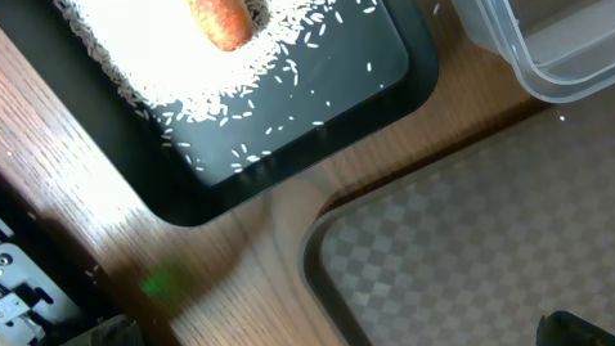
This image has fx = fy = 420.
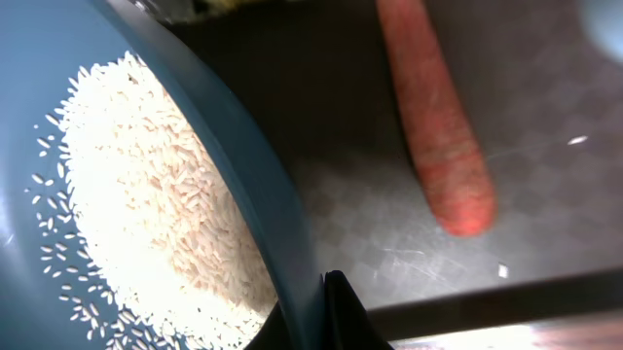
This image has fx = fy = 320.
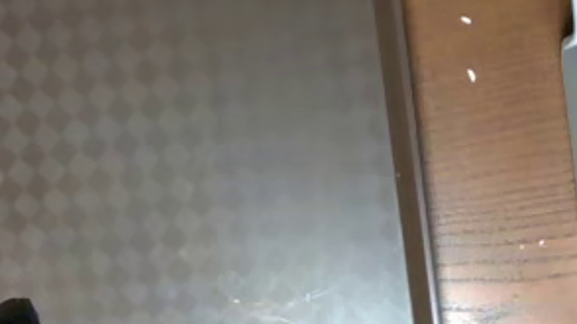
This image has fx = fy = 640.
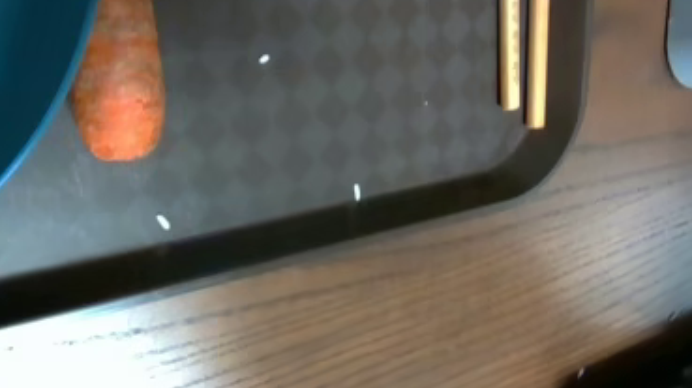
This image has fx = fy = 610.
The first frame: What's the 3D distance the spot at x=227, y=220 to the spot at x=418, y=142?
143 mm
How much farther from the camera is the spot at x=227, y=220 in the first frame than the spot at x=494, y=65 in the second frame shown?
156 mm
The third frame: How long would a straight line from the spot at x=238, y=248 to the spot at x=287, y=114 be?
75 mm
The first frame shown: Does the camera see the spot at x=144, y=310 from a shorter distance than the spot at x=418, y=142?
No
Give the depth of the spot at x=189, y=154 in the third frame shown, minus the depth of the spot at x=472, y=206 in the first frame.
60 mm
